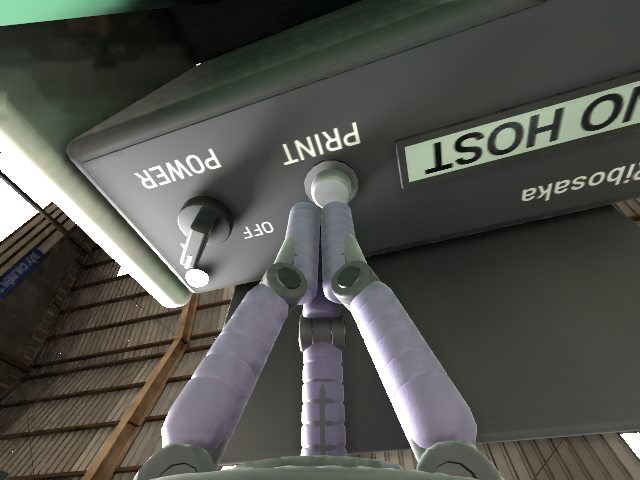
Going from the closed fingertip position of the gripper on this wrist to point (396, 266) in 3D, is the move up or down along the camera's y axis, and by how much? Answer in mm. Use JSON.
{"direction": "down", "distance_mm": 20}

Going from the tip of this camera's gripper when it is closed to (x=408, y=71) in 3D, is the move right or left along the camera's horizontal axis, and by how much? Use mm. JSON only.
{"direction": "right", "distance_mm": 37}

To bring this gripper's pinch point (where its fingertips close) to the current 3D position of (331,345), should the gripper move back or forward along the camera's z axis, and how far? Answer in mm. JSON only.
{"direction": "back", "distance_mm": 27}

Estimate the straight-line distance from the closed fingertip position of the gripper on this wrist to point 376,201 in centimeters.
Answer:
5.2

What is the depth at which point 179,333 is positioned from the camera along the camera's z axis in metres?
8.174

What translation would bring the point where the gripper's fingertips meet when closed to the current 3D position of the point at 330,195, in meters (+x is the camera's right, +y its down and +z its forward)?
(0.005, -0.020, 0.021)

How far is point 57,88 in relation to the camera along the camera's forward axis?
16.0cm

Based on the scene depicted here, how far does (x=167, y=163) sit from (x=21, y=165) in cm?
7.2

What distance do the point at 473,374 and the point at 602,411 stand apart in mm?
42

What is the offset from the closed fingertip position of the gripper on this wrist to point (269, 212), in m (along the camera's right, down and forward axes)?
(-0.030, -0.013, 0.042)

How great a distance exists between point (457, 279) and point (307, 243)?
0.340ft

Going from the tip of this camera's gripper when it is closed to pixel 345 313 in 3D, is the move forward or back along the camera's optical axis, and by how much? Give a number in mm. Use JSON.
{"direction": "forward", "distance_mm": 44}

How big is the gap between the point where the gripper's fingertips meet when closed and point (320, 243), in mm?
5

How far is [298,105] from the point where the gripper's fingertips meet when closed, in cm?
5.9

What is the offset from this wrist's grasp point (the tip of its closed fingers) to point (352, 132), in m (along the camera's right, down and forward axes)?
(0.015, -0.049, 0.011)

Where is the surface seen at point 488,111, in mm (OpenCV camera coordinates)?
(77, -59, 135)

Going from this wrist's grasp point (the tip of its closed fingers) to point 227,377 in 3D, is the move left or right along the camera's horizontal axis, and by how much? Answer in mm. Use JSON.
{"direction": "left", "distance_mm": 20}

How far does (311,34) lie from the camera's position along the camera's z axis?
0.184 metres

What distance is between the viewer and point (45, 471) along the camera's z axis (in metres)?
6.221

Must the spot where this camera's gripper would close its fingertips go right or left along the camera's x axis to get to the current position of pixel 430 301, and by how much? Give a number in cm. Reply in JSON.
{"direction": "right", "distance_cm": 6.1}
